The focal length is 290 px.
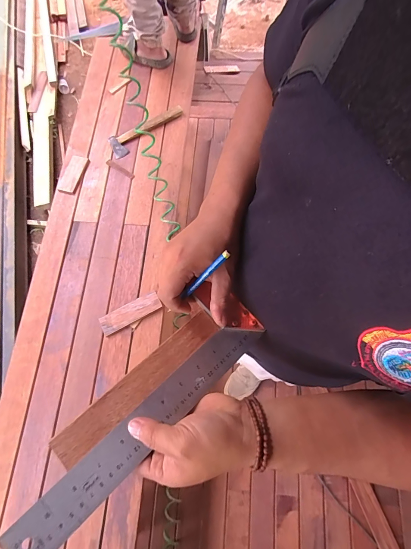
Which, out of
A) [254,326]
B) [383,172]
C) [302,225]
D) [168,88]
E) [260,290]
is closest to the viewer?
[383,172]

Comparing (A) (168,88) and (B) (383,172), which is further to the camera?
(A) (168,88)

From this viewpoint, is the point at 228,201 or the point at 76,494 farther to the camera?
the point at 228,201

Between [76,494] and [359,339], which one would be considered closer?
[359,339]

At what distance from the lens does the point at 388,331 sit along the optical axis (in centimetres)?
18.3

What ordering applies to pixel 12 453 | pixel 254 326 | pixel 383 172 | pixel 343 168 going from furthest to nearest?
1. pixel 12 453
2. pixel 254 326
3. pixel 343 168
4. pixel 383 172

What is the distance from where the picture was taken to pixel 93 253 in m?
1.003

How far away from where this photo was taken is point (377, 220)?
0.178 m

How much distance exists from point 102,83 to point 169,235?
2.631ft

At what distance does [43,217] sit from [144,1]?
5.750 feet

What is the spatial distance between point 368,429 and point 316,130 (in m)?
0.284

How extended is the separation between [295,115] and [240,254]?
159 millimetres

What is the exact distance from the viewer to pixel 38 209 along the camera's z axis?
91.06 inches

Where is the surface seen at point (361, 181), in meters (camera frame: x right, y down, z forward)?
(0.099, -0.059, 0.183)

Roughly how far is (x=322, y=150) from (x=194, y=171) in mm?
1505

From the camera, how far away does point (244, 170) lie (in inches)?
13.73

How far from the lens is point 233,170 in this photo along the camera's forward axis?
348mm

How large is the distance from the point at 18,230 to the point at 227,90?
187.3 centimetres

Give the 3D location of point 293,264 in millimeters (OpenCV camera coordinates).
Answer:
(77, -9, 252)

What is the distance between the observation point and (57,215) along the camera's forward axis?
1.046 metres

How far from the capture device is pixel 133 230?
1028 millimetres

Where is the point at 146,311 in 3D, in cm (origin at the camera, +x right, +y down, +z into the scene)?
(-18.9, 11.8, 92.5)

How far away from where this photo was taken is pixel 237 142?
1.208ft
